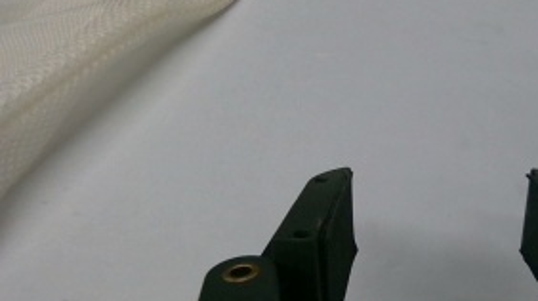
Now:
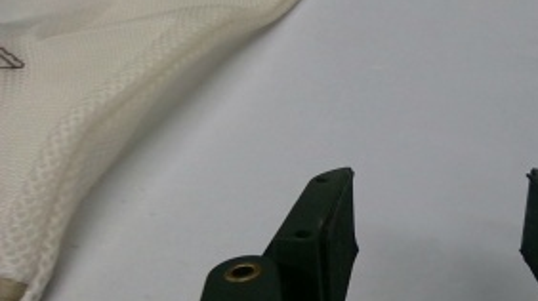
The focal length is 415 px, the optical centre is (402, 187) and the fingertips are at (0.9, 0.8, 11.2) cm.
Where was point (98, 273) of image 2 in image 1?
[11, 278]
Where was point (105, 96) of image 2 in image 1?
[20, 88]
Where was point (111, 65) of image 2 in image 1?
[29, 56]
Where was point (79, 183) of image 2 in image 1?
out of view
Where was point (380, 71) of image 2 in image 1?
[329, 62]
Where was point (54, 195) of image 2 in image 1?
out of view
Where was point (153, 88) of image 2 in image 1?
[77, 80]
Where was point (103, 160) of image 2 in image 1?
[21, 159]
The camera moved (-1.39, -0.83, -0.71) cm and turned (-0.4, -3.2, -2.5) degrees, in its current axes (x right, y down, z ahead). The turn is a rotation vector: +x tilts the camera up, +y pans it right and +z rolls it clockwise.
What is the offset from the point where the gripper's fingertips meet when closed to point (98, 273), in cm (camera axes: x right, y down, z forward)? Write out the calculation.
Same point in image 1: (11, 278)
Lens distortion: small
Without the rotation = (11, 278) rotated by (0.4, 3.2, 2.5) degrees = (50, 255)
Disparity in x = 50 - 98 = -48 px
Pixels from centre = 50 - 402 = -352 px
Depth = (focal length * move right - pixels from centre * move ahead) / disparity = (415 * (-1.39) - (-352) * (-0.71)) / (-48) = (-576.85 - 249.92) / (-48) = -826.77 / (-48) = 17.2 cm
Right of the camera ≈ -12.8 cm
Down from the camera ≈ 3.6 cm
Offset = (right, down, depth) - fingertips = (-12.8, 3.6, 17.2) - (0.9, 0.8, 11.2) = (-13.7, 2.8, 6.0) cm
Between the fingers? no
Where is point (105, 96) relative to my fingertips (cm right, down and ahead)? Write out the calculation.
Same point in image 1: (20, 88)
Lens distortion: small
Without the rotation = (20, 88) rotated by (0.4, 3.2, 2.5) degrees = (65, 74)
Disparity in x = 65 - 105 = -40 px
Pixels from centre = 65 - 402 = -337 px
Depth = (focal length * move right - pixels from centre * move ahead) / disparity = (415 * (-1.39) - (-337) * (-0.71)) / (-40) = (-576.85 - 239.27) / (-40) = -816.12 / (-40) = 20.4 cm
Right of the camera ≈ -14.7 cm
Down from the camera ≈ -4.6 cm
Offset = (right, down, depth) - fingertips = (-14.7, -4.6, 20.4) - (0.9, 0.8, 11.2) = (-15.6, -5.4, 9.2) cm
Between the fingers? no
